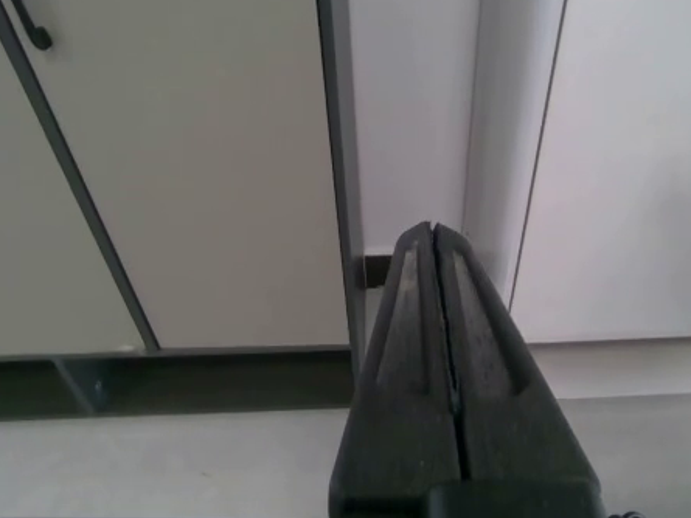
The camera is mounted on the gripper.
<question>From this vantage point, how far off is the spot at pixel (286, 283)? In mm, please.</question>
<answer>563</answer>
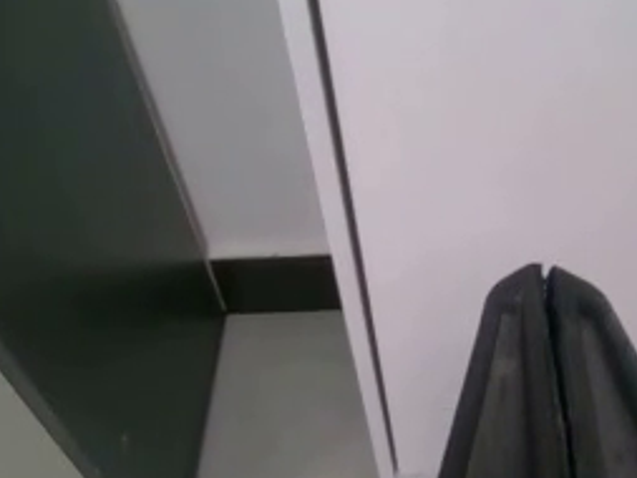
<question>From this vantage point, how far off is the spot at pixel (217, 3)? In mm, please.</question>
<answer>601</answer>
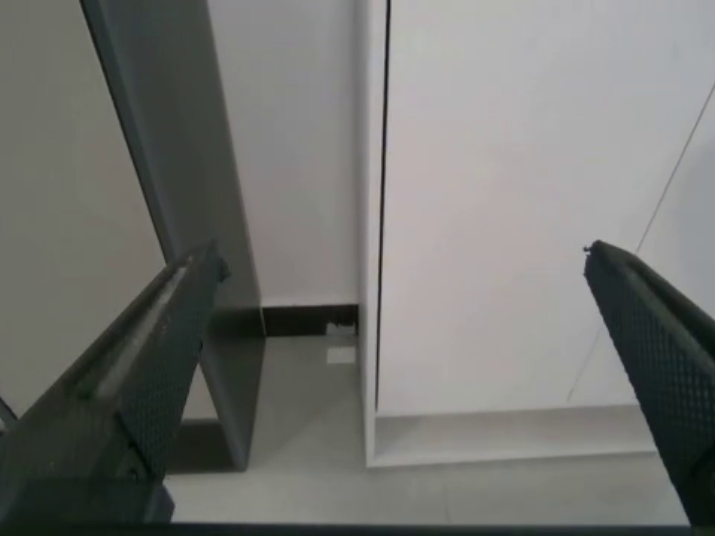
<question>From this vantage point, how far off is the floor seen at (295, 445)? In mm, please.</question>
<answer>705</answer>
